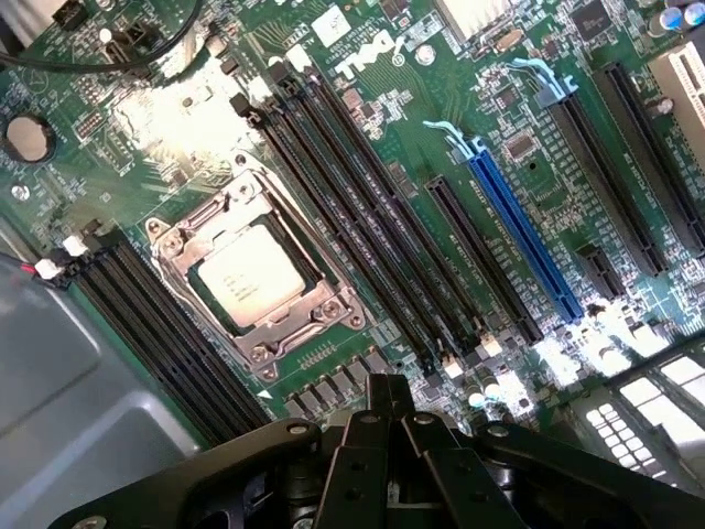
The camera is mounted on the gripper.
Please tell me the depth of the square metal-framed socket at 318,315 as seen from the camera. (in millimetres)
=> approximately 216 mm
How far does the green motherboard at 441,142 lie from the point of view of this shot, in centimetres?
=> approximately 19.2 cm
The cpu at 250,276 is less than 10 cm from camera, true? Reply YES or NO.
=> NO
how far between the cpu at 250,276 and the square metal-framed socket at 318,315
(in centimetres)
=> approximately 3.9 cm
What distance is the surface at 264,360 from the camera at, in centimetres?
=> approximately 22.2 cm
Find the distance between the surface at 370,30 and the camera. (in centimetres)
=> approximately 18.3 cm
